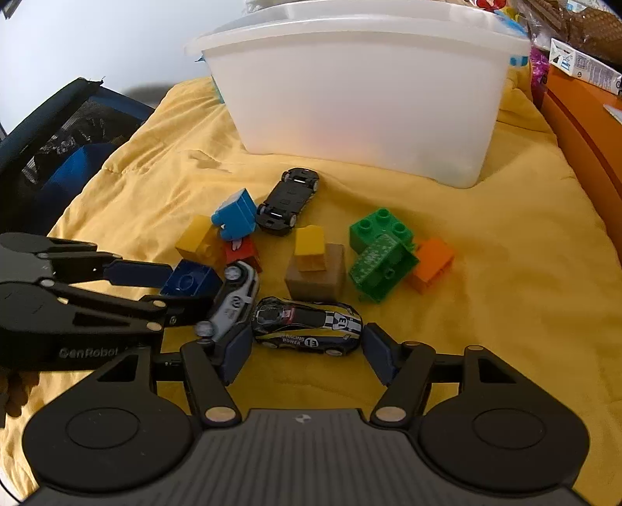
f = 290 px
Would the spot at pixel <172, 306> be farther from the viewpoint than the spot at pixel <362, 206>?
No

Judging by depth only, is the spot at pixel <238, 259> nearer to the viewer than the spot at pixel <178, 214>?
Yes

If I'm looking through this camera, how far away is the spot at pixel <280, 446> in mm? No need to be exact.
Around 47 mm

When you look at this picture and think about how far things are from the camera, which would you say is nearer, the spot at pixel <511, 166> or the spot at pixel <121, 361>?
The spot at pixel <121, 361>

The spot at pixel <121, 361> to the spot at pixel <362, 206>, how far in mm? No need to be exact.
Around 189 mm

